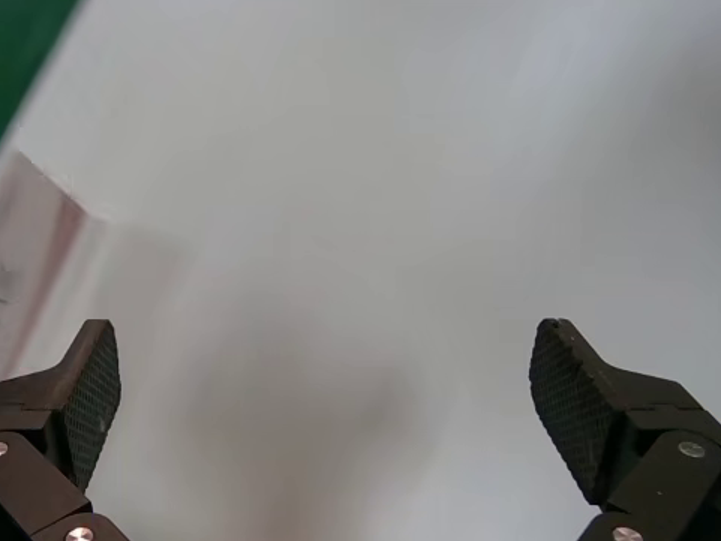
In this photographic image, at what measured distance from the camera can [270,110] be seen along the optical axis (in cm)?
41.1

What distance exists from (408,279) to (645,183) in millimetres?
135

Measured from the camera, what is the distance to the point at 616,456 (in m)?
0.128

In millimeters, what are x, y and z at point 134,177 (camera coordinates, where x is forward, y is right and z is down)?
(405, -145, -60)

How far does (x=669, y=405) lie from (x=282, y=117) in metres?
0.323

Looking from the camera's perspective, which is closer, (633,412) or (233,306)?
(633,412)

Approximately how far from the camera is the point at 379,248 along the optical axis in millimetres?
374

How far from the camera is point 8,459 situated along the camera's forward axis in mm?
95

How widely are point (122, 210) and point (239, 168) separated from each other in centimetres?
7.9

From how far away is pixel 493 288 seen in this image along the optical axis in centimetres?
36.1

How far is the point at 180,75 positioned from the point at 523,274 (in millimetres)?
253

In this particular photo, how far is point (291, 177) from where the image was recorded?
1.292ft

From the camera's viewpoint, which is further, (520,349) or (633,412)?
(520,349)

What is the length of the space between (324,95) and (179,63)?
0.343 ft

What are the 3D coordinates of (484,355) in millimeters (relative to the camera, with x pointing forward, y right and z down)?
(348, 63, 45)

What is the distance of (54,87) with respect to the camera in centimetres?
43.7

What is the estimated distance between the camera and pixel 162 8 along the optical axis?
0.448 metres

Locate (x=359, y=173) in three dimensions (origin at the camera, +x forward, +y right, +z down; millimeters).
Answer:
(391, -2, -57)

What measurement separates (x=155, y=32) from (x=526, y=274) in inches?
11.57

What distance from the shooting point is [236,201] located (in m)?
0.393
